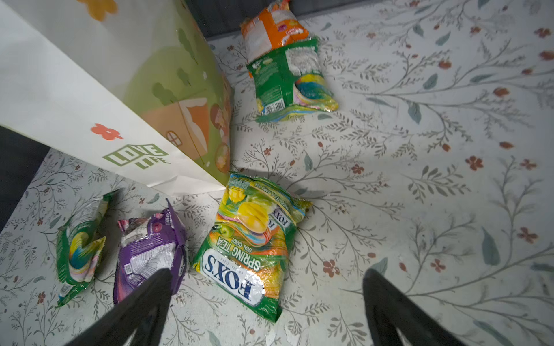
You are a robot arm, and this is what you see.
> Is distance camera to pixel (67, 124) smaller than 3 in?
Nope
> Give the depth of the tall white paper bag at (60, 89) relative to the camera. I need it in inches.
6 in from the camera.
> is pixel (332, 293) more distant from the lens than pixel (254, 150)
Nope
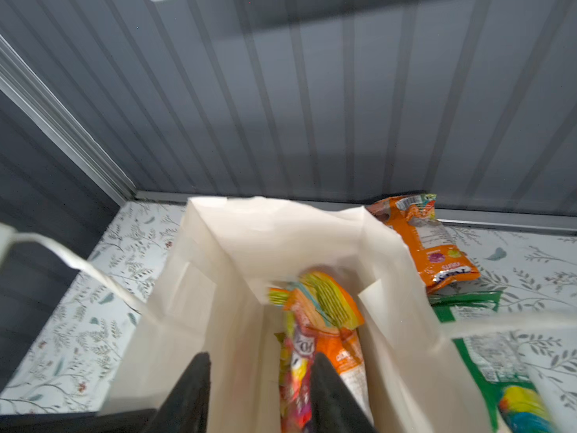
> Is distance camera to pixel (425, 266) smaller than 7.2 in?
Nope
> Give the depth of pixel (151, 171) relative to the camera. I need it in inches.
23 in from the camera.
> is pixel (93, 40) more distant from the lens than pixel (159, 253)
Nope
